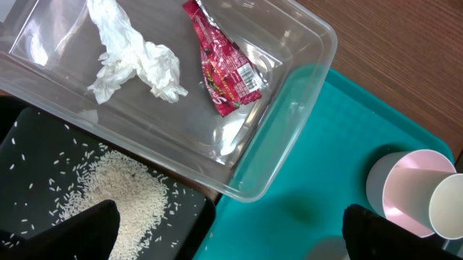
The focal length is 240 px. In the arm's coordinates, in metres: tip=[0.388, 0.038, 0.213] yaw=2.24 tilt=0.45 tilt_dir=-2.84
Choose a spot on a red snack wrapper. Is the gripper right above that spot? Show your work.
Red snack wrapper: at (235, 81)
Where the gripper would land: (202, 149)
Error right in the image ~ 0.037 m
Error up in the image ~ 0.085 m
Image right, in the arm's axes = (cos(yaw), sin(yaw)) = (cos(2.24), sin(2.24)) = (-0.620, 0.784)
Image up, in the arm's axes = (-sin(yaw), cos(yaw)) = (-0.784, -0.620)
Move = error right * image right + error up * image up = 0.037 * (-0.620, 0.784) + 0.085 * (-0.784, -0.620) = (-0.090, -0.024) m
Target = tip + move = (0.388, 0.038) + (-0.090, -0.024) = (0.298, 0.014) m
Length of the move = sqrt((-0.090)**2 + (-0.024)**2) = 0.093 m
Lined up (within 0.02 m)? 0.093 >= 0.02, so no
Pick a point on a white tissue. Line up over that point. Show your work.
White tissue: at (132, 58)
Where the gripper would land: (202, 149)
Error right in the image ~ -0.074 m
Error up in the image ~ 0.101 m
Image right, in the arm's axes = (cos(yaw), sin(yaw)) = (cos(2.24), sin(2.24)) = (-0.620, 0.784)
Image up, in the arm's axes = (-sin(yaw), cos(yaw)) = (-0.784, -0.620)
Move = error right * image right + error up * image up = -0.074 * (-0.620, 0.784) + 0.101 * (-0.784, -0.620) = (-0.033, -0.121) m
Target = tip + move = (0.388, 0.038) + (-0.033, -0.121) = (0.355, -0.083) m
Length of the move = sqrt((-0.033)**2 + (-0.121)**2) = 0.125 m
Lined up before the move (within 0.02 m)? 0.125 >= 0.02, so no
